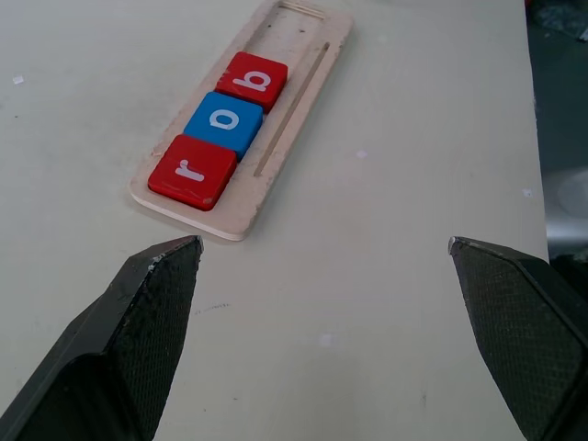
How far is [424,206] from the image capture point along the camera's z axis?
0.584ft

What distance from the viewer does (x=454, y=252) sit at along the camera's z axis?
3.90 inches

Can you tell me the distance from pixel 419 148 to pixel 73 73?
0.638ft

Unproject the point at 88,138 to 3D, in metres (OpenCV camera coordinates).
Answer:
(-0.103, -0.042, 0.180)

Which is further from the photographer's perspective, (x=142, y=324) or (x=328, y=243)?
(x=328, y=243)

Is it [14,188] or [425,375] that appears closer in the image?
[425,375]

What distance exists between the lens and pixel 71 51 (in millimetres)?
205

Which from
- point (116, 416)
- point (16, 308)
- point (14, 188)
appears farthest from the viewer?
point (14, 188)

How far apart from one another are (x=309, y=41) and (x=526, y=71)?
14.3 centimetres

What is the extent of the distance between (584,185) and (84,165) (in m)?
0.48

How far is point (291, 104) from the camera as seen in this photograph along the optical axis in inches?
7.70

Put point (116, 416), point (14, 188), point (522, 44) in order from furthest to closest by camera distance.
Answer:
point (522, 44), point (14, 188), point (116, 416)

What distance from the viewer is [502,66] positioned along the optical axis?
0.23 m

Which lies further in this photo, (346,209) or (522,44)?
(522,44)

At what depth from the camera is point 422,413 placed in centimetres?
13.4

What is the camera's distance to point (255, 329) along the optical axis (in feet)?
0.48

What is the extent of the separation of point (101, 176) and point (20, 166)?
0.04m

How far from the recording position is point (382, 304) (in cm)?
15.4

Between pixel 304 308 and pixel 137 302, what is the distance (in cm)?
9.4

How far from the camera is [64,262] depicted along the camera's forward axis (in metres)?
0.15

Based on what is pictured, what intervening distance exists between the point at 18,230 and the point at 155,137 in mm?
74

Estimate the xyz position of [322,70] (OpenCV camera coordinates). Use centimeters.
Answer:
(1.7, -8.7, 20.9)

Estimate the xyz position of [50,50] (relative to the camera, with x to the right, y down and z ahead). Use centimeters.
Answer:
(-13.8, -9.7, 20.4)
